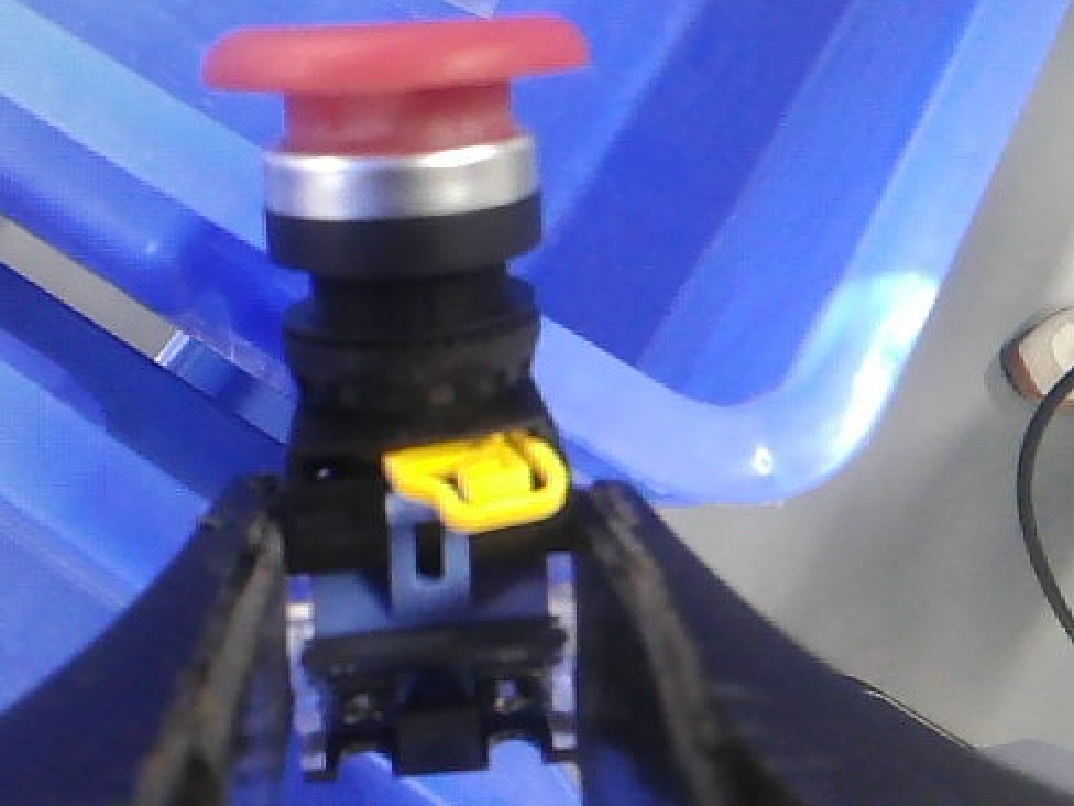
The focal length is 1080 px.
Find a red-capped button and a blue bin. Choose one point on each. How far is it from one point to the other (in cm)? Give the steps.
Red-capped button: at (370, 86), depth ≈ 10.0 cm
Blue bin: at (822, 9), depth ≈ 40.7 cm
Difference in the image plane ≈ 17.9 cm
Depth difference = 40.7 - 10.0 = 30.7 cm
Distance = sqrt(difference in the image plane^2 + depth difference^2) = sqrt(17.9^2 + 30.7^2) = 35.5 cm
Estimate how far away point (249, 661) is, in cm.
9.4
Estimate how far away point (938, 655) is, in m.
1.03
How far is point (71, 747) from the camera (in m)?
0.07
